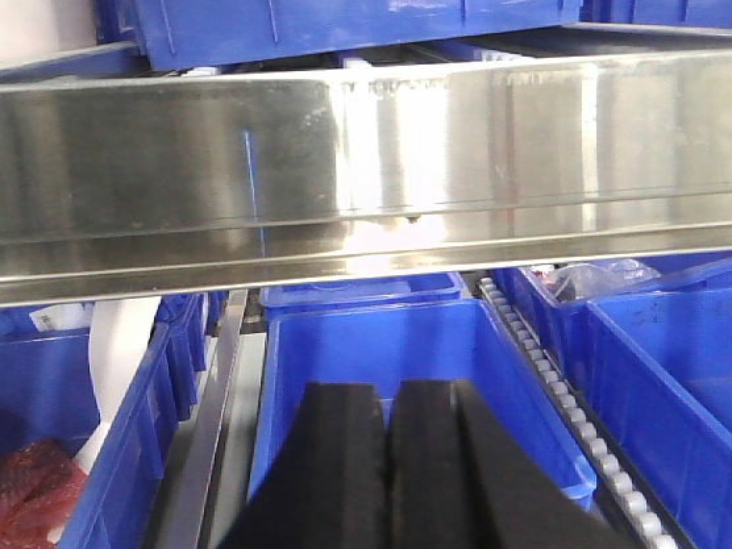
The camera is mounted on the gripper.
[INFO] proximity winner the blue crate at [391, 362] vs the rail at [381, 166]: the rail
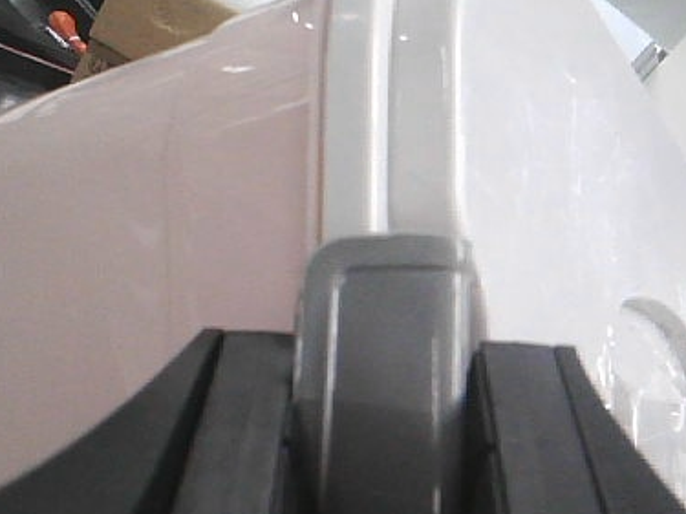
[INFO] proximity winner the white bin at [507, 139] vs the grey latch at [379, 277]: the grey latch
